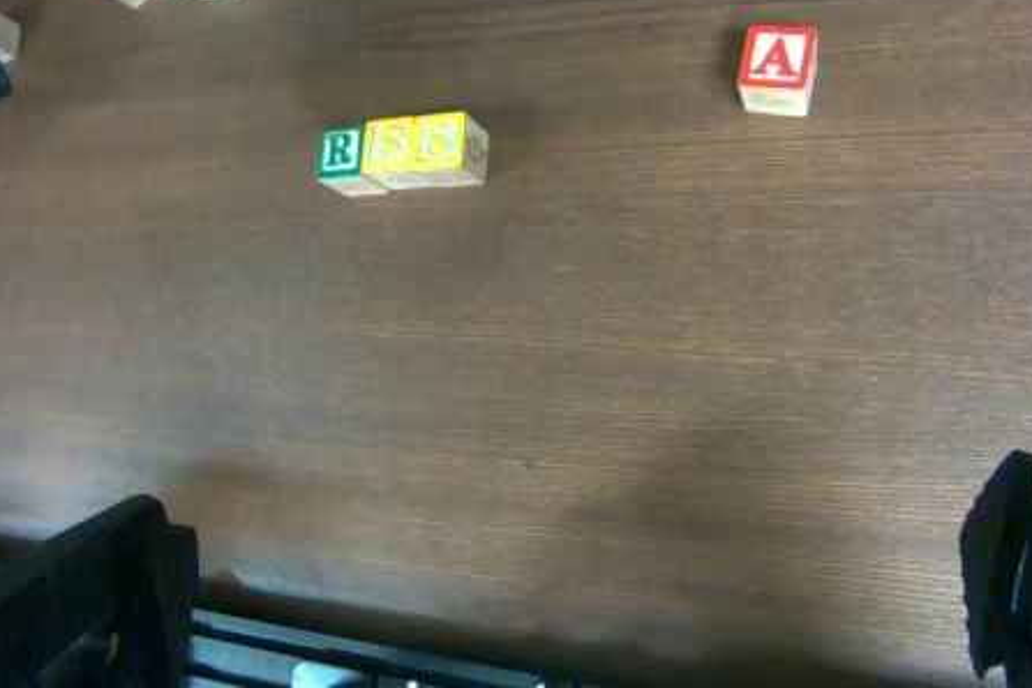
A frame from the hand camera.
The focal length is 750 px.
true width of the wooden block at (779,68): 1.3 inches
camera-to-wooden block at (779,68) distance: 13.3 inches
